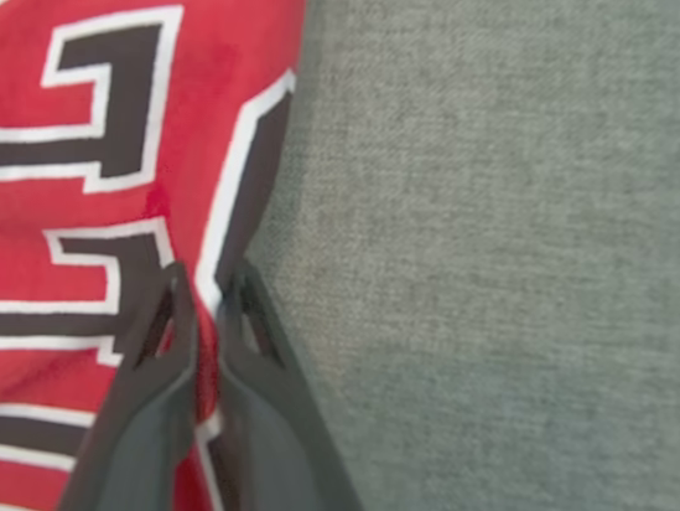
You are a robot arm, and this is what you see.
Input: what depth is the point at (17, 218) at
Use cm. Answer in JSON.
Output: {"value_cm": 10.0}
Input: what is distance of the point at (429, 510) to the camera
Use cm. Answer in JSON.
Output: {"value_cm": 10.6}
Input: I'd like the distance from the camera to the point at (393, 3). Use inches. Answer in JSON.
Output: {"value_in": 4.5}
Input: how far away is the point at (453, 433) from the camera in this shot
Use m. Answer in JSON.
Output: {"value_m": 0.107}
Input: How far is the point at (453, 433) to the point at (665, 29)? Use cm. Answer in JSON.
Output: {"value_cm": 7.6}
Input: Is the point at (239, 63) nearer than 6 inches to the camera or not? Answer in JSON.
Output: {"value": true}
